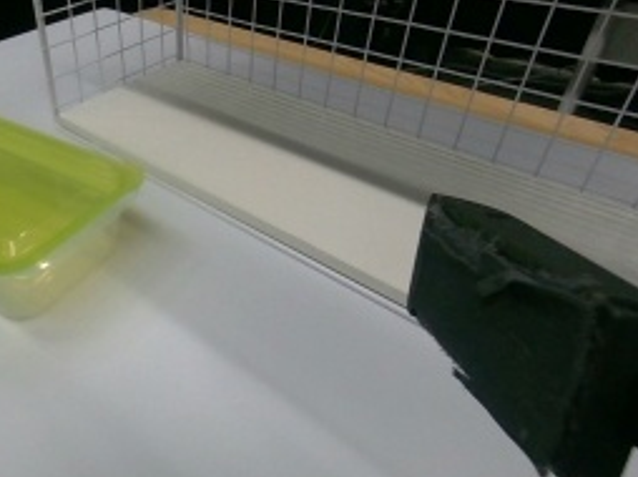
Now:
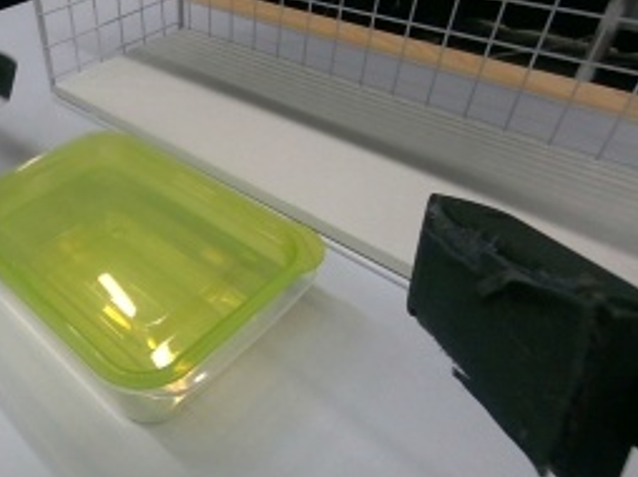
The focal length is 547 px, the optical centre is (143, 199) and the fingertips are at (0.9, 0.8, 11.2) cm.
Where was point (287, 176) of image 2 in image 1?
[286, 206]
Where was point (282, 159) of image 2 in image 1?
[281, 189]
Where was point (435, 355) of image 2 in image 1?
[434, 356]
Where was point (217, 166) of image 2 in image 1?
[217, 196]
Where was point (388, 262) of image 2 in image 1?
[383, 290]
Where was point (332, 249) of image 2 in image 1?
[329, 277]
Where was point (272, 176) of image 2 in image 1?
[271, 206]
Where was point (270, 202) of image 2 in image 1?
[270, 232]
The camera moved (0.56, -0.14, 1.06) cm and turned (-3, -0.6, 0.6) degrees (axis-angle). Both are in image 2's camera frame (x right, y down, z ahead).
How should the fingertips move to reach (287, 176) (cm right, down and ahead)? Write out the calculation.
Match in image 1: (286, 206)
Lens distortion: small
Without the rotation = (286, 206) rotated by (3, 0.6, -0.6) degrees = (292, 176)
Parallax in x = 292 − 287 = 5 px, too small to triangulate
Depth ≈ 32.7 cm
Right of the camera = (x − centre x) × depth / focal length = (287 − 143) × 32.7 / 547 = 8.6 cm
Down from the camera = (y − centre y) × depth / focal length = (176 − 199) × 32.7 / 547 = -1.4 cm
Offset = (right, down, depth) − fingertips = (8.6, -1.4, 32.7) − (0.9, 0.8, 11.2) = (7.7, -2.2, 21.5) cm
Would the fingertips close on that exact spot? no
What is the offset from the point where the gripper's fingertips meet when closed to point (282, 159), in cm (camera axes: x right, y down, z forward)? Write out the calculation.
Match in image 1: (281, 189)
Lens distortion: small
Without the rotation = (281, 189) rotated by (3, 0.6, -0.6) degrees = (287, 159)
Parallax in x = 287 − 282 = 5 px, too small to triangulate
Depth ≈ 34.3 cm
Right of the camera = (x − centre x) × depth / focal length = (282 − 143) × 34.3 / 547 = 8.7 cm
Down from the camera = (y − centre y) × depth / focal length = (159 − 199) × 34.3 / 547 = -2.5 cm
Offset = (right, down, depth) − fingertips = (8.7, -2.5, 34.3) − (0.9, 0.8, 11.2) = (7.8, -3.3, 23.1) cm
Would the fingertips close on that exact spot? no
